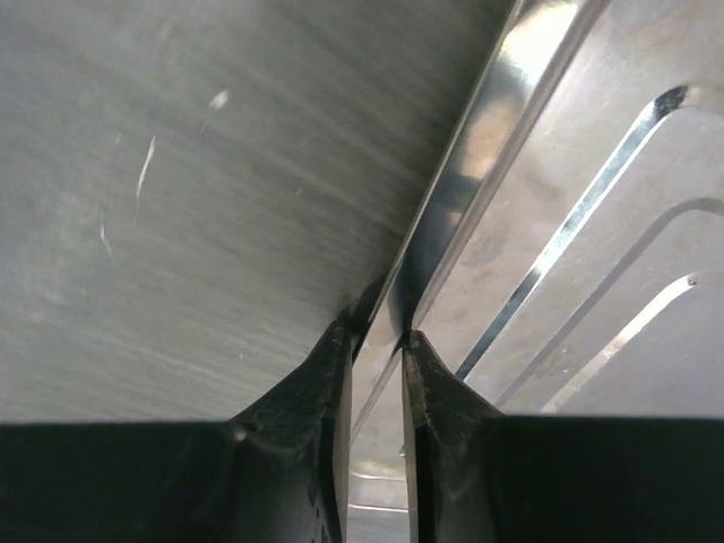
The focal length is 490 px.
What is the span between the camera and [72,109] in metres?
0.100

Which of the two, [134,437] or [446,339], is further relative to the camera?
[446,339]

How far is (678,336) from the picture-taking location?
159mm

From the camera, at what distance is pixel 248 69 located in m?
0.094

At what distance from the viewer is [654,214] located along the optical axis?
12.2 centimetres

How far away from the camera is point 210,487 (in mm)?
34

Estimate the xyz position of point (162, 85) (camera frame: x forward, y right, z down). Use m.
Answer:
(0.097, -0.038, -0.036)

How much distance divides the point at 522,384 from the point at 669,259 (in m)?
0.068

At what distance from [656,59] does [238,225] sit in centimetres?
9.8

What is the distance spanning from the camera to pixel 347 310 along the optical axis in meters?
0.144

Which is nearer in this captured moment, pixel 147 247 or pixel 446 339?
pixel 147 247

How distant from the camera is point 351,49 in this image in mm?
92

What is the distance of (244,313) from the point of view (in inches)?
5.68

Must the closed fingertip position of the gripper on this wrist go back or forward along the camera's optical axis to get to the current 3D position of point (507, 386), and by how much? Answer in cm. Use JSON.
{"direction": "forward", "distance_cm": 2.9}

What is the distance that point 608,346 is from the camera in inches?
6.40

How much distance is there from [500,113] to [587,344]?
9.6 centimetres

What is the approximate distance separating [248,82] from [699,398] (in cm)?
20.5

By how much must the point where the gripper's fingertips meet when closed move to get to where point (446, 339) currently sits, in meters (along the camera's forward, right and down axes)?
(0.006, 0.022, 0.002)

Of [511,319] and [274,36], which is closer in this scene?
[274,36]

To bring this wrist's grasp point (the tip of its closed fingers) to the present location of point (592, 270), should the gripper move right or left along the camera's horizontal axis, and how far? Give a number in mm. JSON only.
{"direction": "right", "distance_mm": 60}

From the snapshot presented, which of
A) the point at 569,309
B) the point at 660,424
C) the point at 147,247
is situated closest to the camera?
the point at 660,424

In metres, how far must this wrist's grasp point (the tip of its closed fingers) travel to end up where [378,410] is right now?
0.043

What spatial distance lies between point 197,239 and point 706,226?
0.133 metres

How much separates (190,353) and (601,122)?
5.21 inches

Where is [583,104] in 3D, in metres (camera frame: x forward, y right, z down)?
(0.100, 0.047, -0.035)

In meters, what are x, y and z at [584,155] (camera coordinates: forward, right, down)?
(0.109, 0.051, -0.026)

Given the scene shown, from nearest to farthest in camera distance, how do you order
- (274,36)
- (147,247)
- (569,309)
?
(274,36), (147,247), (569,309)
